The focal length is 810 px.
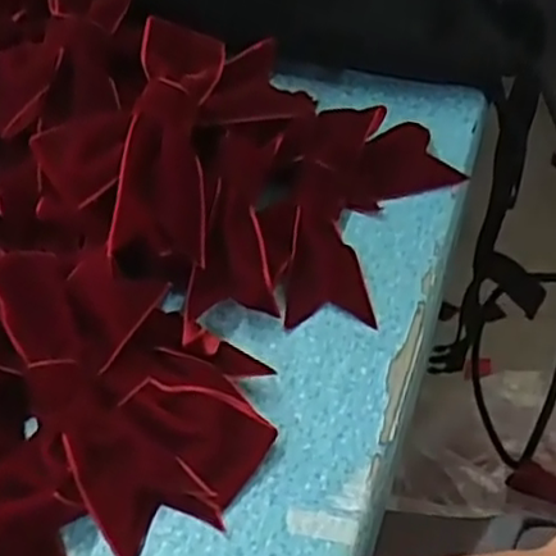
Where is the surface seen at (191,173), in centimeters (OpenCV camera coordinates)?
(-3.7, -4.5, 34.8)

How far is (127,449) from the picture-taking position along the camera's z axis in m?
0.317

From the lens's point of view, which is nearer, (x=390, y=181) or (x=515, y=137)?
(x=390, y=181)

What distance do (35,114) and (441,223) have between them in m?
0.198

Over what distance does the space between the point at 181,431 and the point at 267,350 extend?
0.059 meters

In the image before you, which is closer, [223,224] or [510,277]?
[223,224]

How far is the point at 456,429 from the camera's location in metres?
0.862

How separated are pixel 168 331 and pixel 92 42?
139 mm

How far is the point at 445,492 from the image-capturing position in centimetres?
82.0

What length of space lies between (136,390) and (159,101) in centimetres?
12.6

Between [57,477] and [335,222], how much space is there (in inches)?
6.90

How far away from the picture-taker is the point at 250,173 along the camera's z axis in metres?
0.378

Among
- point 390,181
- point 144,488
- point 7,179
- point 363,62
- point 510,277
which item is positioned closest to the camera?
point 144,488

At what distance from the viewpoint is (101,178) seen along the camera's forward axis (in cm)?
34.3

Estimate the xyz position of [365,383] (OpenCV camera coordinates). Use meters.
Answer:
(0.038, 0.045, 0.347)

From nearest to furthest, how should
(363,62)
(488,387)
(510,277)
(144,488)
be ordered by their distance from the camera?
(144,488)
(363,62)
(510,277)
(488,387)

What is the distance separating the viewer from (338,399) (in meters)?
0.344

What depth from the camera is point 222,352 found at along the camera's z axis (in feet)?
1.139

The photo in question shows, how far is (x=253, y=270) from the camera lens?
35.8 centimetres

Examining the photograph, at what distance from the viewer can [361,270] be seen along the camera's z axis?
1.246 ft

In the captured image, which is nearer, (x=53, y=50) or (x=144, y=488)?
(x=144, y=488)

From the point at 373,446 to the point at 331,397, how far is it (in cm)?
2.8

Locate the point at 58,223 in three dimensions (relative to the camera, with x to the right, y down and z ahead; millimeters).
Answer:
(-96, -24, 354)
